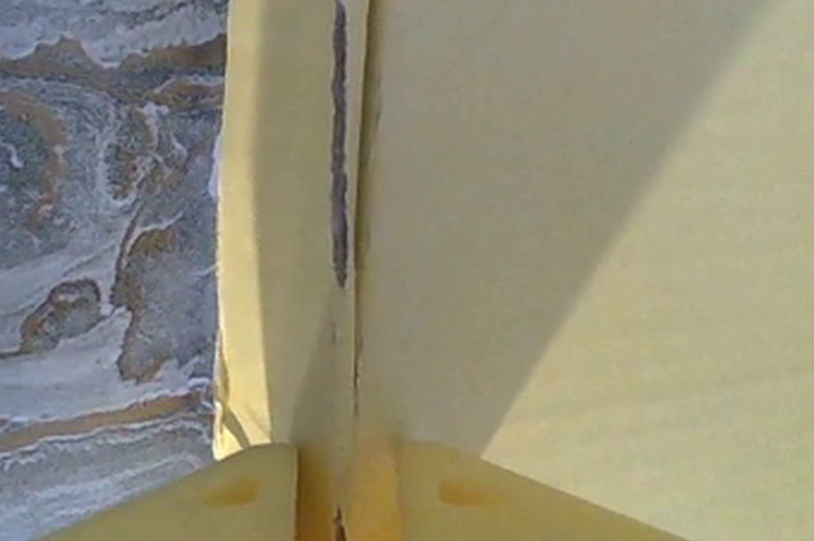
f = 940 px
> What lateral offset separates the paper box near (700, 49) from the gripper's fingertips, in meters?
Right 0.039 m
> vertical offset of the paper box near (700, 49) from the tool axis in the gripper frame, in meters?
Up 0.037 m
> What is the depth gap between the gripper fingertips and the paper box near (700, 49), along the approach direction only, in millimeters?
29 mm
